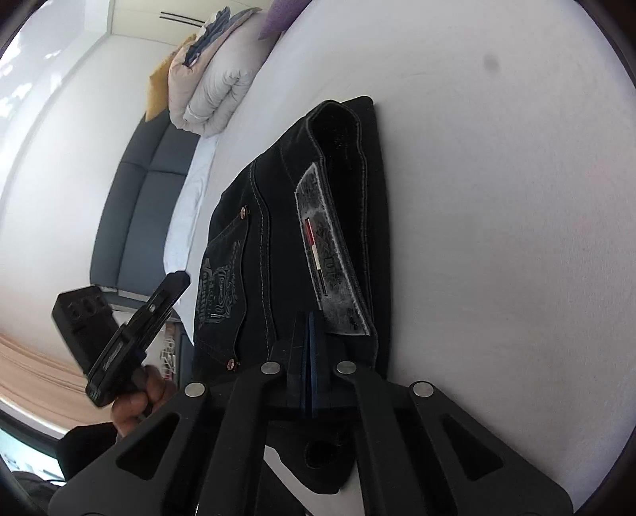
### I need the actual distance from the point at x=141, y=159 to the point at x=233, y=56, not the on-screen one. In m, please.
1.23 m.

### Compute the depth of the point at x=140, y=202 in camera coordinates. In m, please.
1.45 m.

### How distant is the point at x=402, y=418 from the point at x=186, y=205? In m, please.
1.53 m.

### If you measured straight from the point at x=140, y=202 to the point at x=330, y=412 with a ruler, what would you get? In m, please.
1.97 m.

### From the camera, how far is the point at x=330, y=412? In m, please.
0.07 m.

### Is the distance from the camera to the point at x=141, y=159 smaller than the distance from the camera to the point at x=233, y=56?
No.

